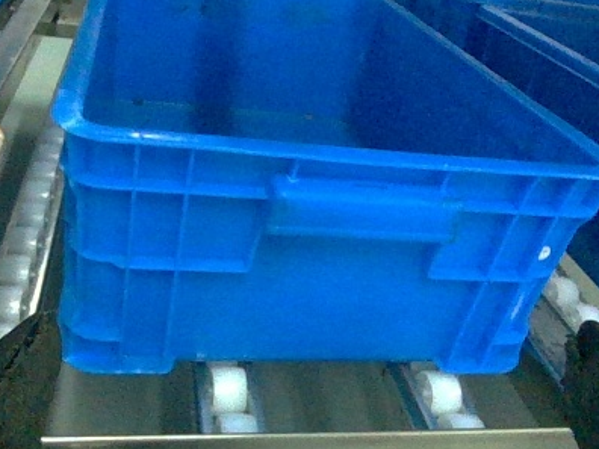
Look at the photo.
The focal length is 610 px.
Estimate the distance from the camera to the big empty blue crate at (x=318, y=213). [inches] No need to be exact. 12
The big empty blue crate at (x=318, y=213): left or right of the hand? right
